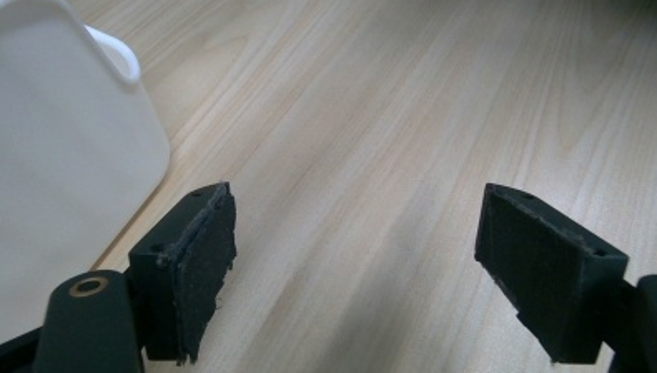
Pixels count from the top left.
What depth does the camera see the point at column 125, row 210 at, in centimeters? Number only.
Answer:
13.4
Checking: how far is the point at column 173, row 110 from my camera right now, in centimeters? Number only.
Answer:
17.0
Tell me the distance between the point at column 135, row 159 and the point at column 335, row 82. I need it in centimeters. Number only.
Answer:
9.9
